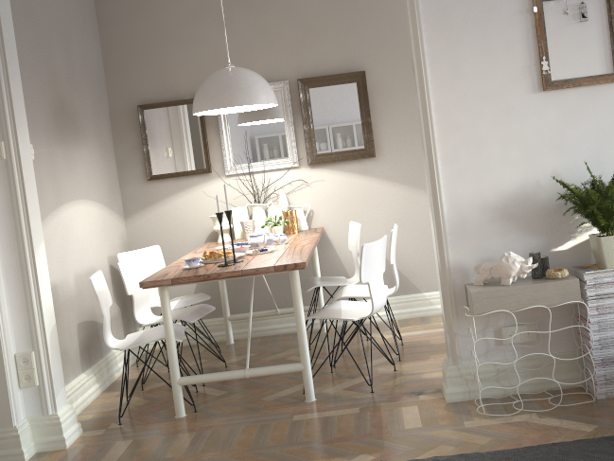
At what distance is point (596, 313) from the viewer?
3778 mm

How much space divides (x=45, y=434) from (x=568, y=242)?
8.93 ft

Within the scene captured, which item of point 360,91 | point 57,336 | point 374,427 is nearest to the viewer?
point 374,427

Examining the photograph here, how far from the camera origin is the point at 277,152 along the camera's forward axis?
20.3 ft

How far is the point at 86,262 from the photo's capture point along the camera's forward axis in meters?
5.39

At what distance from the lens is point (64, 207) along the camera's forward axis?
5.12m

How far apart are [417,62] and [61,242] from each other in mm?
2378

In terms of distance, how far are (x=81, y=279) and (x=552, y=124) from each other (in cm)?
299

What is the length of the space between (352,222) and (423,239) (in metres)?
0.60

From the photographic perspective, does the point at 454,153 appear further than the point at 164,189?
No

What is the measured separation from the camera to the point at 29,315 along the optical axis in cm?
421

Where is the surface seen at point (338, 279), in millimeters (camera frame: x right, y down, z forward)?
(222, 344, 5916)

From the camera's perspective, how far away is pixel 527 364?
4.06 meters

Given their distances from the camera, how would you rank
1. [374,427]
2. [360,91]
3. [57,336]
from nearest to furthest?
[374,427]
[57,336]
[360,91]

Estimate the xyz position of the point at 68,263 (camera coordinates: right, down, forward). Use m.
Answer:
(-1.41, 0.19, 5.08)

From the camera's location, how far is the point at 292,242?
17.5 ft

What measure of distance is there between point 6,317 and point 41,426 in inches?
22.5

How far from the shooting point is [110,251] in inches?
232

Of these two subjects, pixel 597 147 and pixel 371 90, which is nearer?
pixel 597 147

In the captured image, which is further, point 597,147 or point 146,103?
point 146,103

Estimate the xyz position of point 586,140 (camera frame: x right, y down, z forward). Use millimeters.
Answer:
(1346, -433, 3966)

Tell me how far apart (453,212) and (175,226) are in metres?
2.82

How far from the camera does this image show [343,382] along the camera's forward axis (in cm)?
471
